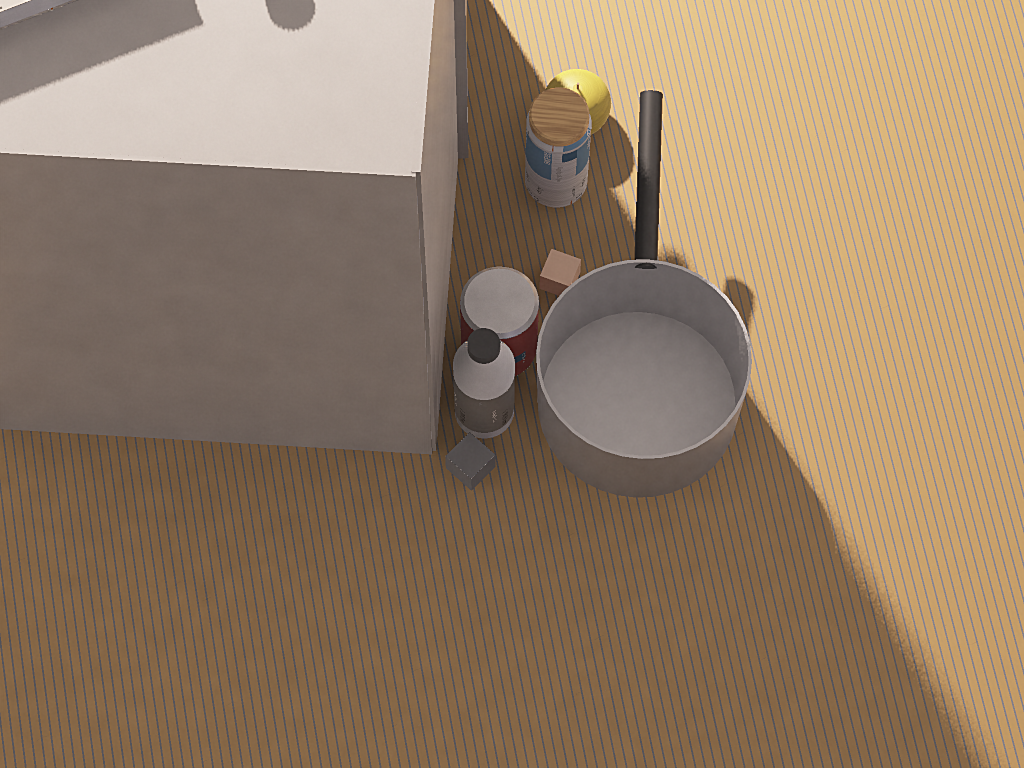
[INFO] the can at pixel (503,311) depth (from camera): 2.52 m
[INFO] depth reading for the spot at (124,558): 2.55 m
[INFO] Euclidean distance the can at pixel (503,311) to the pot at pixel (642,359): 0.17 m
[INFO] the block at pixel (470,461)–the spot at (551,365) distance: 0.14 m
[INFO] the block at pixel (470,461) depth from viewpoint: 2.55 m
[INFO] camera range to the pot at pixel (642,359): 2.62 m
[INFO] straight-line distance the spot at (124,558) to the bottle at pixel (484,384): 0.38 m
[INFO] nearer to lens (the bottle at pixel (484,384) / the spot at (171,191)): The spot at (171,191)
